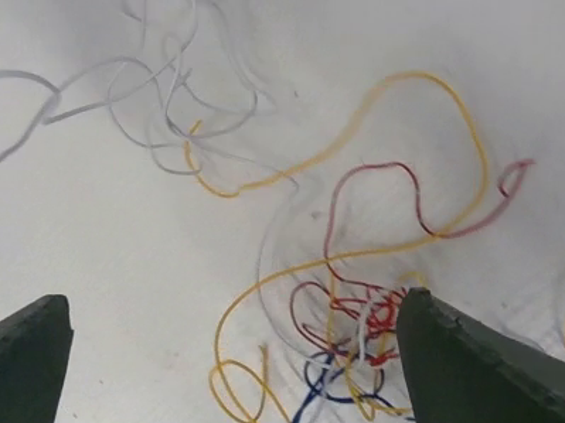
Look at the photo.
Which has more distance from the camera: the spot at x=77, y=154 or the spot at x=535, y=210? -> The spot at x=77, y=154
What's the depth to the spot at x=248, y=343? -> Around 0.331 metres
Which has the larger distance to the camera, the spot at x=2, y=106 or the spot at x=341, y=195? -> The spot at x=2, y=106
